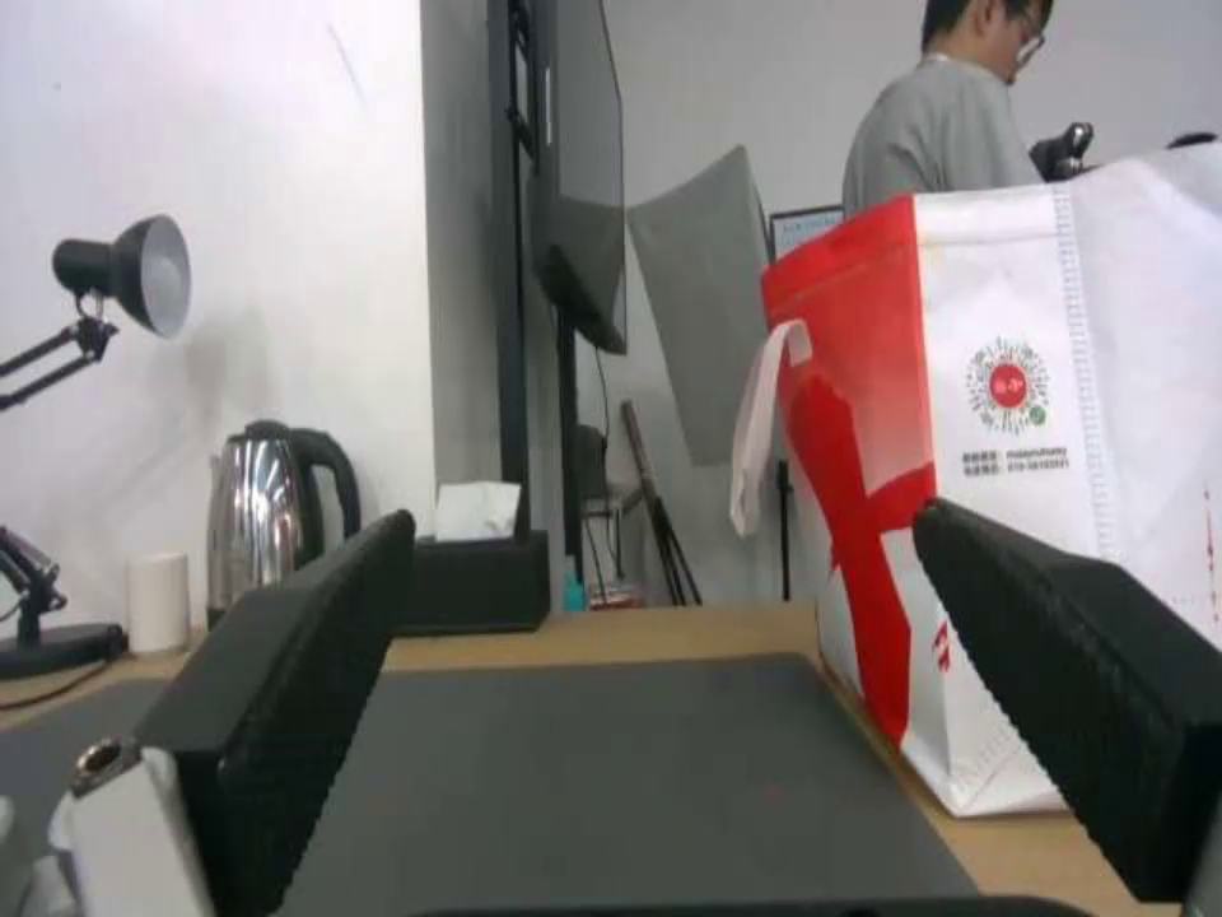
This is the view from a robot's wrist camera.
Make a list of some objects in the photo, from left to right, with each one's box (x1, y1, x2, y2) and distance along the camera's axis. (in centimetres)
1. dark gray mat: [0, 657, 974, 917]; 42.6 cm
2. black desk lamp: [0, 215, 191, 680]; 78.0 cm
3. white cup: [127, 553, 190, 655]; 80.8 cm
4. silver electric kettle: [206, 422, 360, 627]; 84.3 cm
5. black tissue box: [396, 532, 551, 637]; 83.8 cm
6. wall-mounted television: [528, 0, 626, 354]; 101.0 cm
7. black tripod: [621, 401, 703, 606]; 332.8 cm
8. gray softbox: [628, 146, 768, 466]; 176.7 cm
9. red and white bag: [731, 144, 1222, 815]; 36.7 cm

